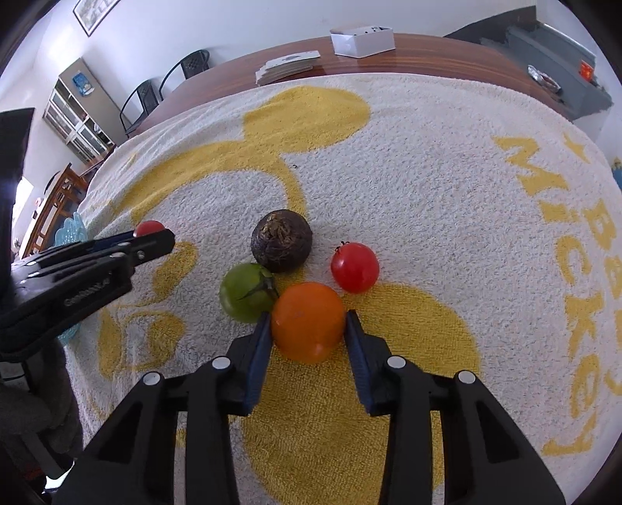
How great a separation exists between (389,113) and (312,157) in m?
0.10

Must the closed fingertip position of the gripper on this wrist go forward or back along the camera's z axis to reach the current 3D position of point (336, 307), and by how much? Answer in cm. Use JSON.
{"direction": "back", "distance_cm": 1.9}

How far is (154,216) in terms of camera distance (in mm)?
220

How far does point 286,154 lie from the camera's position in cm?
20.2

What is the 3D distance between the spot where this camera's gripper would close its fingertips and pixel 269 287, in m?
0.03

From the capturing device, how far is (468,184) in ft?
0.47

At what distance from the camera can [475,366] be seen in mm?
95

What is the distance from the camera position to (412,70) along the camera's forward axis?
0.25m

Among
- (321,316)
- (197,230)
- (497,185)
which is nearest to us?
(321,316)

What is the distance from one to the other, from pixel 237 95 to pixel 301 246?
0.32 metres

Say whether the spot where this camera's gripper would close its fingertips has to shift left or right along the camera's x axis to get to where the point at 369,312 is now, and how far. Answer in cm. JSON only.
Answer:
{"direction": "right", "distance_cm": 3.2}

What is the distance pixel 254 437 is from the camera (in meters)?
0.11

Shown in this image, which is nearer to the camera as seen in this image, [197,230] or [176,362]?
[176,362]

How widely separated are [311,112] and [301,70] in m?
0.17

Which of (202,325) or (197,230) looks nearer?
(202,325)

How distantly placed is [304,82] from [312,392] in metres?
0.35

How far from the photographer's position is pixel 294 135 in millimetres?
213

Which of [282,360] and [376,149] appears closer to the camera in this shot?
[282,360]

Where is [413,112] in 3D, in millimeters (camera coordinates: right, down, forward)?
(106, -145, 192)

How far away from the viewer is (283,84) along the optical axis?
28.3 centimetres

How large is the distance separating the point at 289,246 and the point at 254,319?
0.147 feet

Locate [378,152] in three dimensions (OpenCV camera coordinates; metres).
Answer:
(0.057, -0.084, 0.177)

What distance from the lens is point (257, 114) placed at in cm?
25.3

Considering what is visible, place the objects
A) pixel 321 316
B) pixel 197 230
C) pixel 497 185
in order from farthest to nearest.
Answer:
1. pixel 197 230
2. pixel 497 185
3. pixel 321 316

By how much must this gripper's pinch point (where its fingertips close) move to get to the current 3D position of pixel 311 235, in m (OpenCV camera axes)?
(0.001, -0.049, 0.018)

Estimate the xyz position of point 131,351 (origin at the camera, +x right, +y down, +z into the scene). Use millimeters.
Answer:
(-151, 81, 151)

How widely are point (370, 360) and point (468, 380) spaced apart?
0.04 m
